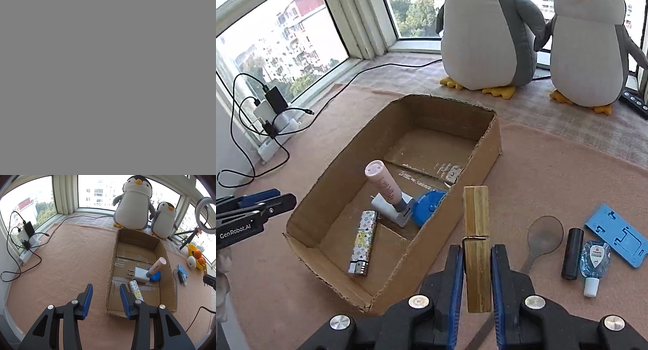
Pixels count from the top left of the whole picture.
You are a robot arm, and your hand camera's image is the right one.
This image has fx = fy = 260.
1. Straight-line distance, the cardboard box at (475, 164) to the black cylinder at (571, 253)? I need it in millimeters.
Straight line: 135 mm.
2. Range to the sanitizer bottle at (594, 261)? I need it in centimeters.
I'd estimate 19.4 cm.
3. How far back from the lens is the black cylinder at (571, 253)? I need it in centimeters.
It's roughly 21.0 cm from the lens.
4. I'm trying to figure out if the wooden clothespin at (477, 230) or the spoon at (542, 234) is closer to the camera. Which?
The nearer one is the wooden clothespin.
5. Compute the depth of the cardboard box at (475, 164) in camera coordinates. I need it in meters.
It's roughly 0.269 m from the lens.
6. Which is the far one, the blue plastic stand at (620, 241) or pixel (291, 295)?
Looks like pixel (291, 295).
